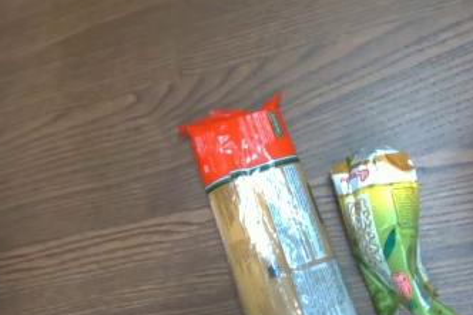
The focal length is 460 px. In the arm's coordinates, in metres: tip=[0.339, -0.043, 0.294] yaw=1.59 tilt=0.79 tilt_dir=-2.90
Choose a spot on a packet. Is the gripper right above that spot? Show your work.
Packet: at (292, 291)
Where the gripper would land: (303, 262)
Offset right in the image ≈ -0.008 m
Offset up in the image ≈ -0.020 m
Image right, in the arm's axes = (cos(yaw), sin(yaw)) = (cos(1.59), sin(1.59)) = (-0.019, 1.000)
Image up, in the arm's axes = (-sin(yaw), cos(yaw)) = (-1.000, -0.019)
Move = offset right * image right + offset up * image up = -0.008 * (-0.019, 1.000) + (-0.020) * (-1.000, -0.019) = (0.020, -0.008) m
New position = tip + move = (0.339, -0.043) + (0.020, -0.008) = (0.359, -0.051) m
Length of the move = sqrt(0.020^2 + (-0.008)^2) = 0.022 m
Lined up (within 0.02 m)? 0.022 >= 0.02, so no
